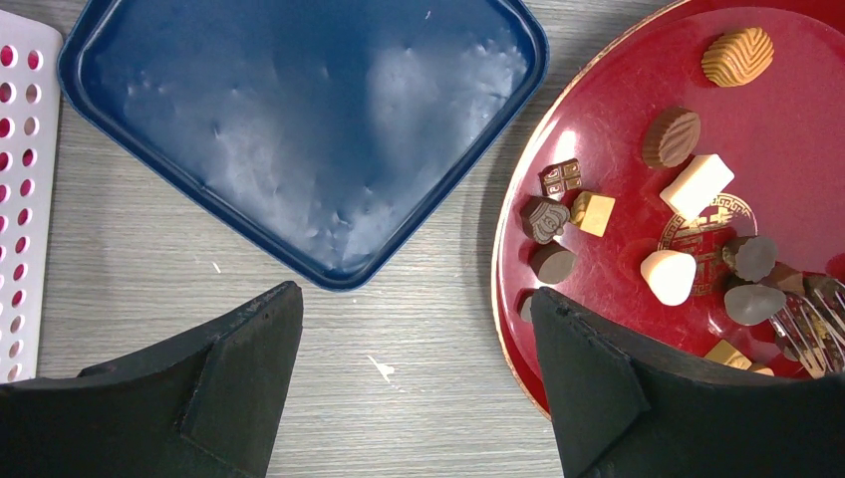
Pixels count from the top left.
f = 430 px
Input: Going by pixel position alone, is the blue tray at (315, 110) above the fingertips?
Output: yes
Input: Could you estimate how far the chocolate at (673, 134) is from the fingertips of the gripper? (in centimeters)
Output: roughly 18.7 centimeters
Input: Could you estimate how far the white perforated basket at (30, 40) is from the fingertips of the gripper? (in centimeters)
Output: roughly 20.3 centimeters
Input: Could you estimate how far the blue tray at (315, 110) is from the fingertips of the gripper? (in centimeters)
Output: roughly 13.1 centimeters
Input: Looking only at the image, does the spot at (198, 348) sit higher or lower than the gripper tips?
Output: lower
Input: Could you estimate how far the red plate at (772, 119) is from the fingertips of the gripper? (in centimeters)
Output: roughly 26.0 centimeters
